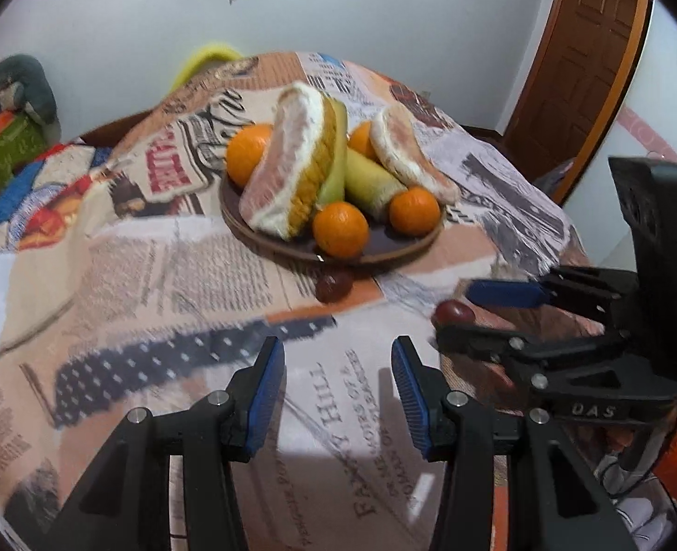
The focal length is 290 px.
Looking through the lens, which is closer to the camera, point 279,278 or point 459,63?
point 279,278

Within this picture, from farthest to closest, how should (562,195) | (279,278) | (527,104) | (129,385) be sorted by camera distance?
(527,104)
(562,195)
(279,278)
(129,385)

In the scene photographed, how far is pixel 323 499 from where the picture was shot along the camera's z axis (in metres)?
0.098

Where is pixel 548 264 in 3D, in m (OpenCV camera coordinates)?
(0.201, -0.010, 0.219)

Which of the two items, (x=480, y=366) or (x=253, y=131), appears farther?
(x=253, y=131)

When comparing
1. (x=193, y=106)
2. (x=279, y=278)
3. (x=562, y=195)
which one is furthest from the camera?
(x=562, y=195)

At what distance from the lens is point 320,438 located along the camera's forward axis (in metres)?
0.119

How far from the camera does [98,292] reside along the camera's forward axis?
0.456 feet

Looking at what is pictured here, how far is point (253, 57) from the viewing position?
0.457 metres

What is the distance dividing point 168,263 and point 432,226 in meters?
0.186

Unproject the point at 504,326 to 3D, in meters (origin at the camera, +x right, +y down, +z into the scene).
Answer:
(0.115, 0.036, 0.172)

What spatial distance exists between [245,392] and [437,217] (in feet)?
0.561

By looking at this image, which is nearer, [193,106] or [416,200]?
[416,200]

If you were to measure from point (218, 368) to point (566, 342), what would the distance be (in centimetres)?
17.2

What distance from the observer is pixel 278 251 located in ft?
0.574

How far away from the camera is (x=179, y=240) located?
0.600ft

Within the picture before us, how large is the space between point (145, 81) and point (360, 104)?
3.914 feet

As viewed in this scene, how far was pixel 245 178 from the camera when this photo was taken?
0.658ft

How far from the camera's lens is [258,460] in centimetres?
10.6

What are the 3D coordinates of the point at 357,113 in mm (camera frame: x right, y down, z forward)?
(31, -266, 416)

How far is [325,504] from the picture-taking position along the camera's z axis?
96 mm

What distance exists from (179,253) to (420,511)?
211 millimetres

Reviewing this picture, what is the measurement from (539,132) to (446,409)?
2296mm
